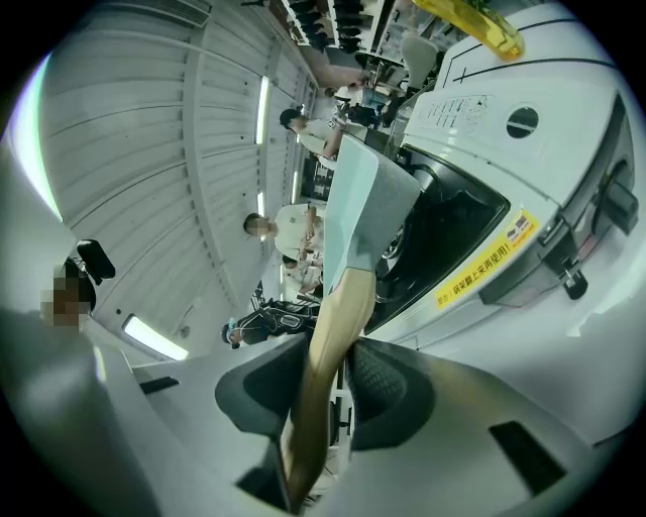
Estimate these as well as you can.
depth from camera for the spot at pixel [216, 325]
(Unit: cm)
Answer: I'd estimate 297 cm.
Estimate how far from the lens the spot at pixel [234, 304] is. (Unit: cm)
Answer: Maybe 359 cm.
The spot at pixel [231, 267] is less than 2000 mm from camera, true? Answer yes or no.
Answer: no
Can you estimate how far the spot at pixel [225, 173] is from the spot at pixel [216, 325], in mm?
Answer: I'd say 3310 mm.
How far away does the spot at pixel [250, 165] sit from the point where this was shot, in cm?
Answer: About 297 cm.
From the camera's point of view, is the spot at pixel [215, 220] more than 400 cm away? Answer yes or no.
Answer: no
